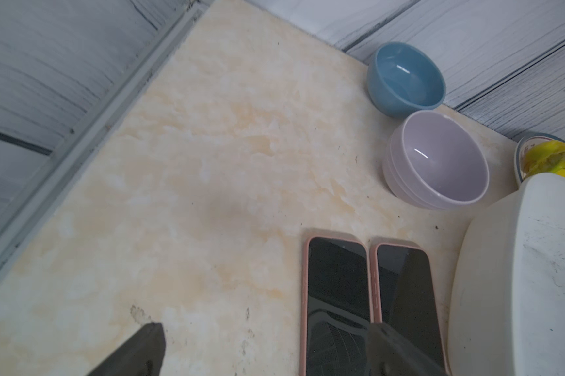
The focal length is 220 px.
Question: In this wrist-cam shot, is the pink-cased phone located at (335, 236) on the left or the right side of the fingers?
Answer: right

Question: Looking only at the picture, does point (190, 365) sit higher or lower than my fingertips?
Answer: Lower

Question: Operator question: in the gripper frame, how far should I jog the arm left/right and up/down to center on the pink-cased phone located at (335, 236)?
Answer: Right: 0.089 m; down: 0.059 m

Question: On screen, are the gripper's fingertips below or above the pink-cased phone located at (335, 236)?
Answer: Below

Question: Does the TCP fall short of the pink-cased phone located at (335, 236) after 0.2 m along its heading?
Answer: No

